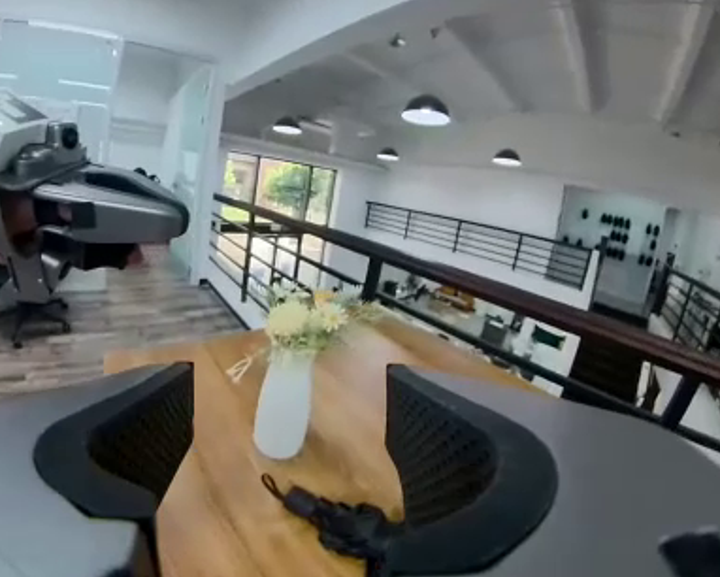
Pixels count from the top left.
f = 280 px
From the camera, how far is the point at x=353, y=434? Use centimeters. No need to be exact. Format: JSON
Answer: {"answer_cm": 61}
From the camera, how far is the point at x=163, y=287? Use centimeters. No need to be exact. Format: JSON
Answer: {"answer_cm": 247}
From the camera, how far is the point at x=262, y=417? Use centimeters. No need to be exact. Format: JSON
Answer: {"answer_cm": 48}
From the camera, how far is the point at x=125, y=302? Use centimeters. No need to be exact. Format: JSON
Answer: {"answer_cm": 202}
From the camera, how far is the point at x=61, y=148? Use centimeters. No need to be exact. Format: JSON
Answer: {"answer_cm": 12}
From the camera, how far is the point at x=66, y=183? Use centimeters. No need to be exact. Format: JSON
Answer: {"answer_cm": 12}
